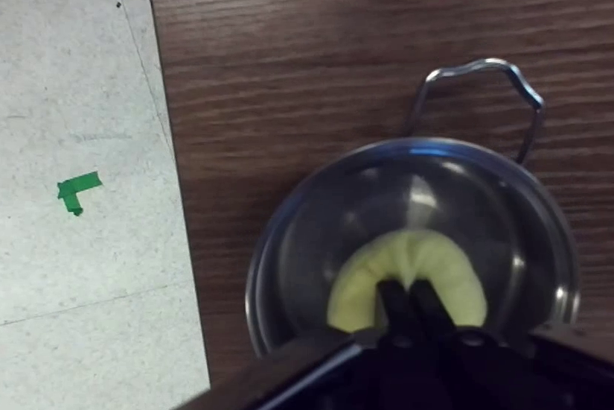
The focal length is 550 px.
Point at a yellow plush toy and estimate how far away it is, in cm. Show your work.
Position in the image: (407, 252)
Edges: (333, 283), (477, 275)
Size in pixels = √((477 - 333)² + (283 - 275)²) = 144 px
Actual size ≈ 4.4 cm
Depth = focal length · actual size / size in pixels = 550 · 4.4 / 144 = 16.8 cm
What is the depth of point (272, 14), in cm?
16.4
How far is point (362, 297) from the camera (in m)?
0.165
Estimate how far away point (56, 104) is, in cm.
84.2
